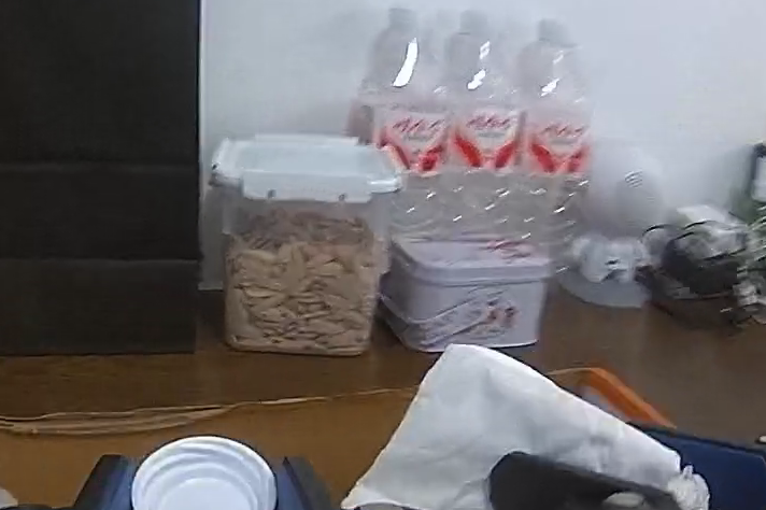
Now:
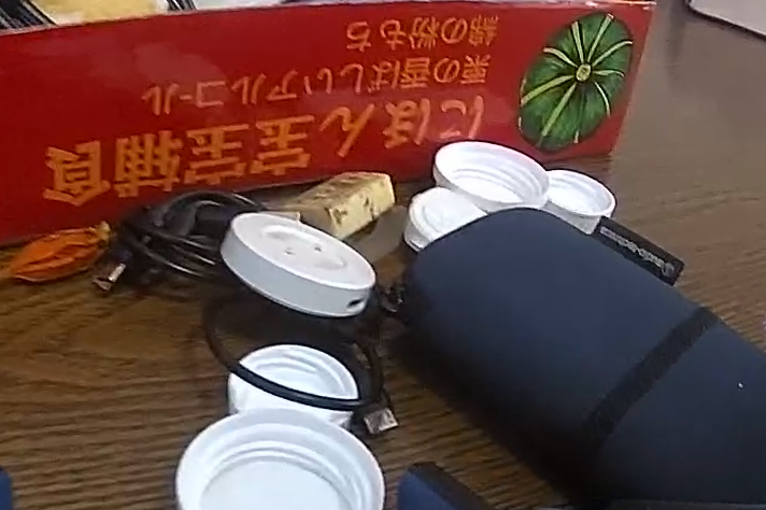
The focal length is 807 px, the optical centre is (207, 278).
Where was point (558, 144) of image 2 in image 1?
out of view
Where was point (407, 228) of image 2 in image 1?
out of view
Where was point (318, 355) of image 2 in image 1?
out of view
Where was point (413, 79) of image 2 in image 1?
out of view
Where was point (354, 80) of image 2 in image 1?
out of view
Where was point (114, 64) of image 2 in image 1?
out of view
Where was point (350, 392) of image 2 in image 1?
out of view
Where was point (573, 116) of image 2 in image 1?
out of view
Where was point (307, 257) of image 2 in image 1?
out of view
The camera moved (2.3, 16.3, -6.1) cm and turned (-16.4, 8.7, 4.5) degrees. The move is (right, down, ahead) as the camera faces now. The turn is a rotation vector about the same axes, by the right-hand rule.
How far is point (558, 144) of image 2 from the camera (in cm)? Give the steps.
In image 1: out of view, so can't triangulate
Depth ≈ 29.8 cm
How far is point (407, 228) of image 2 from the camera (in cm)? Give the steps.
In image 1: out of view, so can't triangulate
Depth ≈ 24.5 cm
